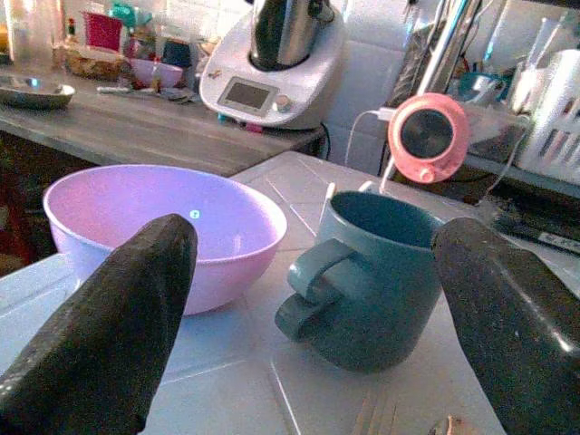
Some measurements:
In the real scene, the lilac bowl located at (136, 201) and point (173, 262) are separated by 0.206 m, point to point.
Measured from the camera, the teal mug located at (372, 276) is 0.190 m away.
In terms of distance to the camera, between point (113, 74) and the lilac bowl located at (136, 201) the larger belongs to point (113, 74).
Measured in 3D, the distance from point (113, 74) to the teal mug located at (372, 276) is 1.229 m.
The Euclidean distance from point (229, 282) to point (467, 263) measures 0.146 m.
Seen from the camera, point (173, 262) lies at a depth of 0.081 m.
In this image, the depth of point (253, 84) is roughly 0.791 m.
